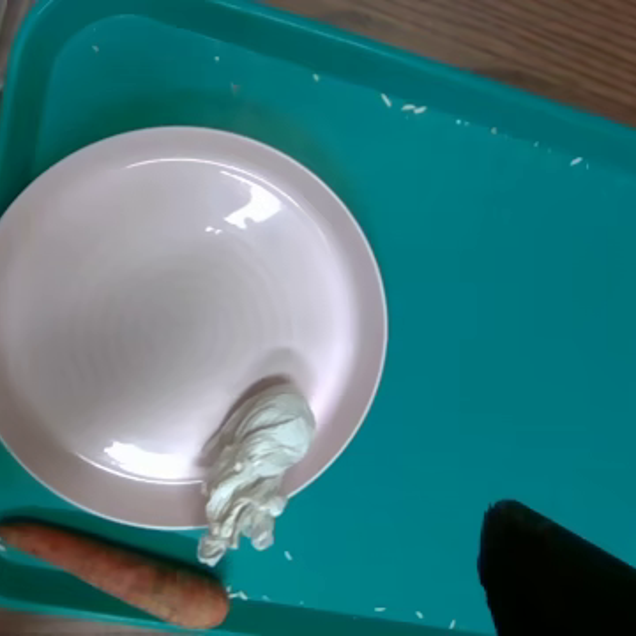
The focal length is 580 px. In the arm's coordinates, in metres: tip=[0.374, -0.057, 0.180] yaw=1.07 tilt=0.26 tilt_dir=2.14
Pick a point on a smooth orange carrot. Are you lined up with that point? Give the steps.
Smooth orange carrot: at (181, 594)
Where the gripper would land: (184, 303)
Error right in the image ≈ -0.004 m
Error up in the image ≈ -0.147 m
Image right, in the arm's axes = (cos(yaw), sin(yaw)) = (cos(1.07), sin(1.07)) = (0.480, 0.877)
Image up, in the arm's axes = (-sin(yaw), cos(yaw)) = (-0.877, 0.480)
Move = error right * image right + error up * image up = -0.004 * (0.480, 0.877) + (-0.147) * (-0.877, 0.480) = (0.127, -0.074) m
New position = tip + move = (0.374, -0.057) + (0.127, -0.074) = (0.501, -0.131) m
Distance to move = sqrt(0.127^2 + (-0.074)^2) = 0.147 m
Lined up (within 0.02 m)? 0.147 >= 0.02, so no
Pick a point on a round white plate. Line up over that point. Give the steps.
Round white plate: at (175, 283)
Where the gripper would land: (184, 303)
Error right in the image ≈ -0.004 m
Error up in the image ≈ 0.009 m
Image right, in the arm's axes = (cos(yaw), sin(yaw)) = (cos(1.07), sin(1.07)) = (0.480, 0.877)
Image up, in the arm's axes = (-sin(yaw), cos(yaw)) = (-0.877, 0.480)
Move = error right * image right + error up * image up = -0.004 * (0.480, 0.877) + 0.009 * (-0.877, 0.480) = (-0.010, 0.001) m
New position = tip + move = (0.374, -0.057) + (-0.010, 0.001) = (0.364, -0.056) m
Distance to move = sqrt((-0.010)^2 + 0.001^2) = 0.010 m
Lined up already (within 0.02 m)? 0.010 < 0.02, so yes
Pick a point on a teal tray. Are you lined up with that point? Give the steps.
Teal tray: at (583, 246)
Where the gripper would land: (184, 303)
Error right in the image ≈ 0.201 m
Error up in the image ≈ 0.026 m
Image right, in the arm's axes = (cos(yaw), sin(yaw)) = (cos(1.07), sin(1.07)) = (0.480, 0.877)
Image up, in the arm's axes = (-sin(yaw), cos(yaw)) = (-0.877, 0.480)
Move = error right * image right + error up * image up = 0.201 * (0.480, 0.877) + 0.026 * (-0.877, 0.480) = (0.074, 0.189) m
New position = tip + move = (0.374, -0.057) + (0.074, 0.189) = (0.448, 0.132) m
Distance to move = sqrt(0.074^2 + 0.189^2) = 0.203 m
Lined up (within 0.02 m)? 0.203 >= 0.02, so no
